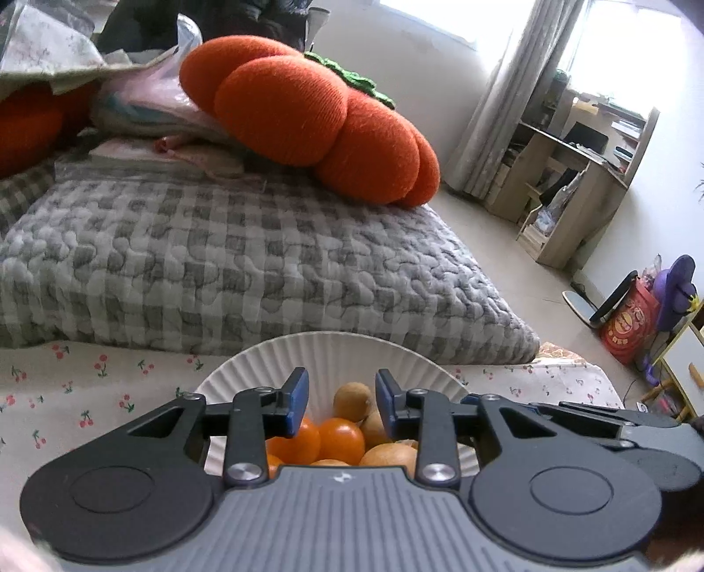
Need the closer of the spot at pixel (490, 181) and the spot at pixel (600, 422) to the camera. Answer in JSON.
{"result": "spot at pixel (600, 422)"}
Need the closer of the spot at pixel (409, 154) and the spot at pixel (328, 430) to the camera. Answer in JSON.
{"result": "spot at pixel (328, 430)"}
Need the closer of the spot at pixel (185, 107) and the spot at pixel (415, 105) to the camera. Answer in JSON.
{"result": "spot at pixel (185, 107)"}
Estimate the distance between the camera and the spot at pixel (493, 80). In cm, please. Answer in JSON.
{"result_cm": 162.3}
